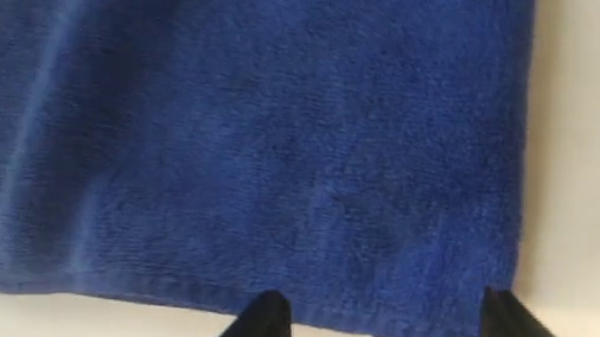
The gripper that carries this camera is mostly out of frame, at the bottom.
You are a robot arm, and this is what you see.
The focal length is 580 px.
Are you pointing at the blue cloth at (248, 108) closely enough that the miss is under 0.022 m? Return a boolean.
False
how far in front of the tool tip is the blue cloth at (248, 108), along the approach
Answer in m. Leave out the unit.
0.066
